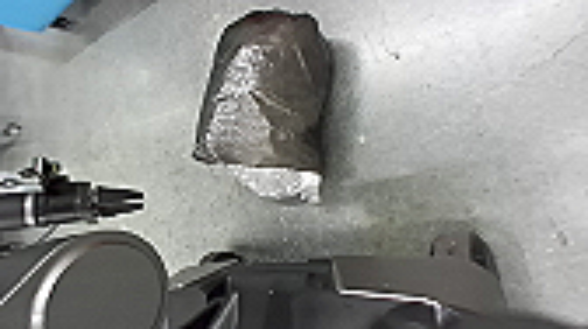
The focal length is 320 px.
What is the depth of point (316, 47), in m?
0.604
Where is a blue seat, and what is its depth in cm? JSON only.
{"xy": [29, 15], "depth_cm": 128.3}
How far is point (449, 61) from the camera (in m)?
0.568
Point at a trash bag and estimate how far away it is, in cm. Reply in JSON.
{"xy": [257, 134], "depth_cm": 57.1}
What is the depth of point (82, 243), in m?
0.273
